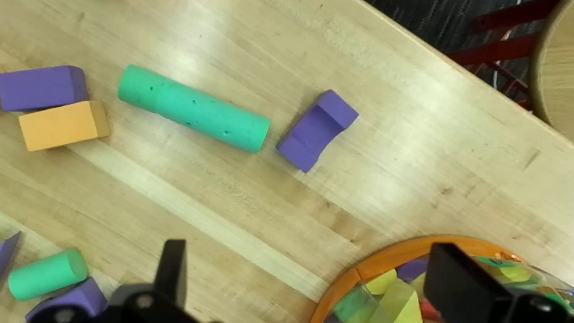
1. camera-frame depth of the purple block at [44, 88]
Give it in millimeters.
442 mm.
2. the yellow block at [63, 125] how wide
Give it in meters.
0.038 m.
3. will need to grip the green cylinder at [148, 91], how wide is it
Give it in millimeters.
37 mm.
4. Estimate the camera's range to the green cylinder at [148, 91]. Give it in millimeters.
442 mm.
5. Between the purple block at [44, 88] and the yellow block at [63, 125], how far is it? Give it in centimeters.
4.0 cm.
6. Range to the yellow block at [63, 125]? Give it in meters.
0.448 m.
